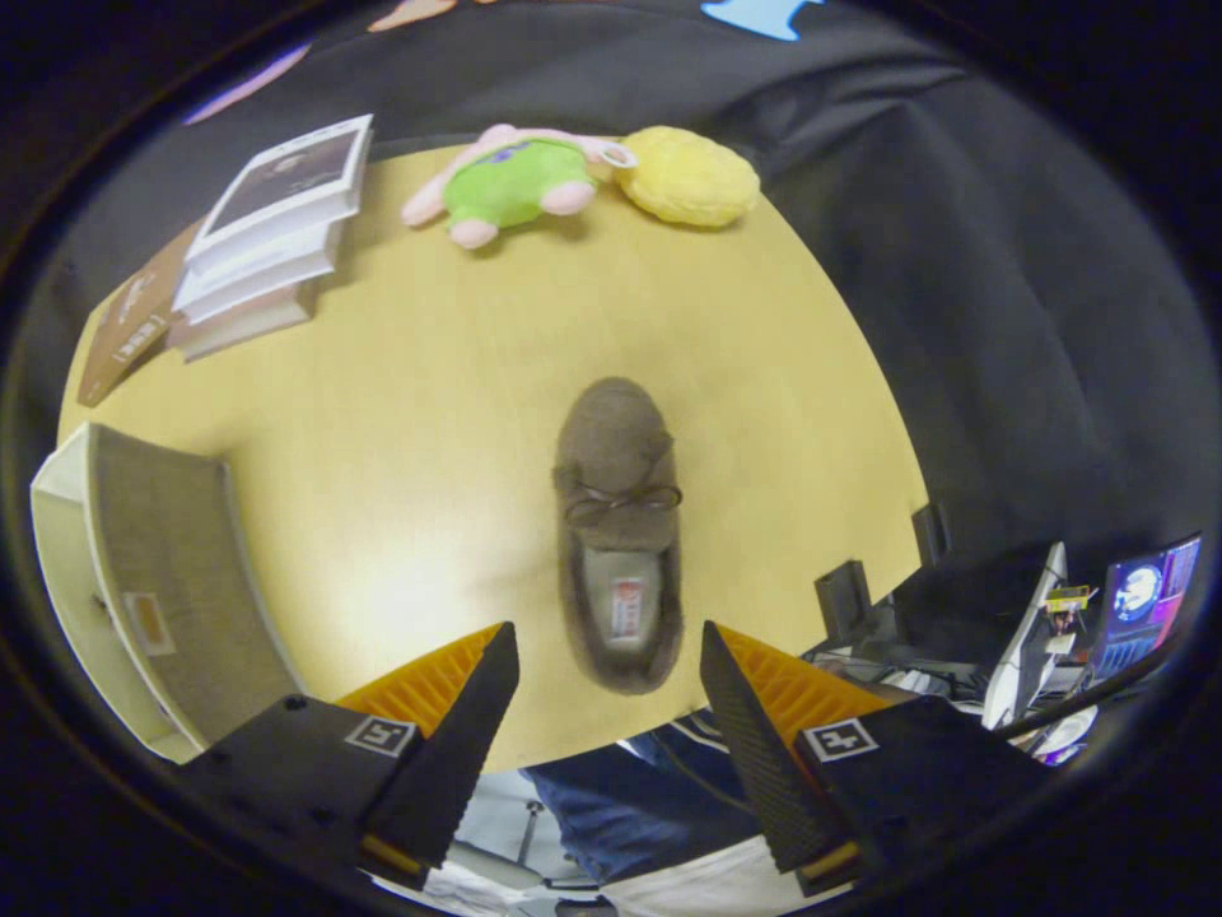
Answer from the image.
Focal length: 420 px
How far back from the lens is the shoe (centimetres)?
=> Approx. 25.4 cm
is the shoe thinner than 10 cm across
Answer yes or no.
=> Yes
